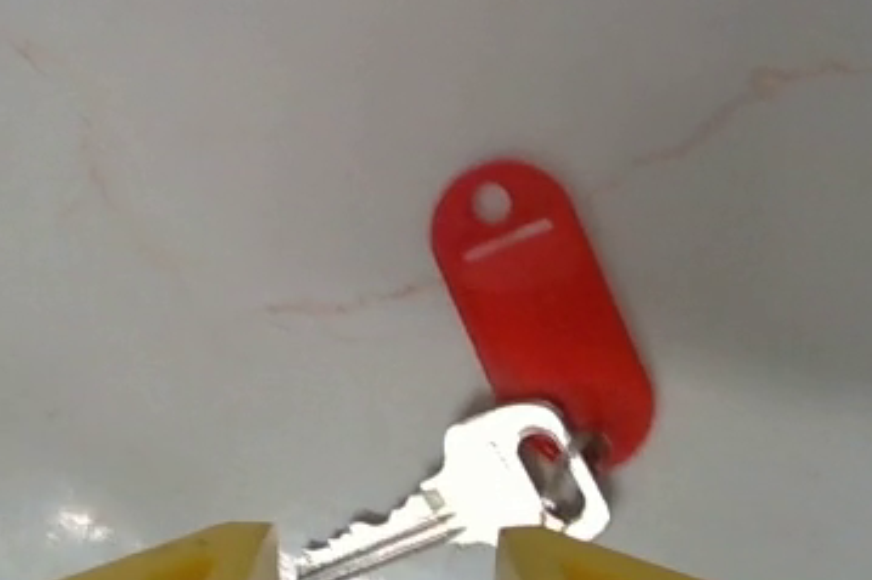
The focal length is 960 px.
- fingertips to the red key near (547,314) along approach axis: 5.2 cm.
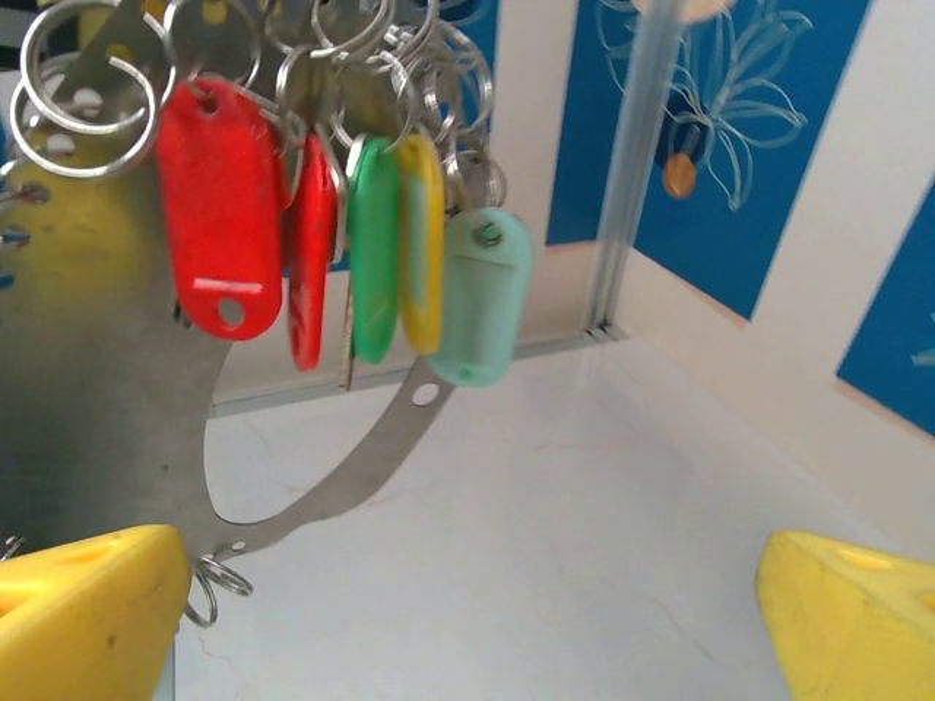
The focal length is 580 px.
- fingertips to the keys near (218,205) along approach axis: 3.1 cm.
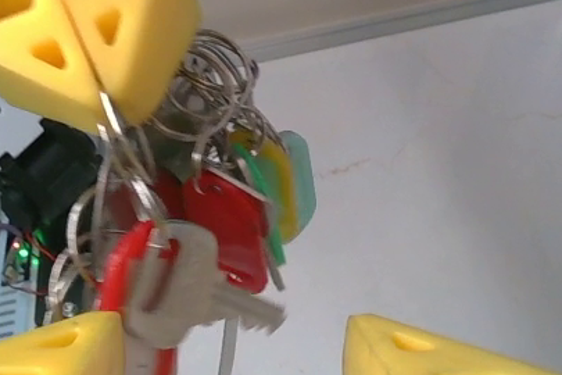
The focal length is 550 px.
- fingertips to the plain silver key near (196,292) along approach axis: 1.7 cm.
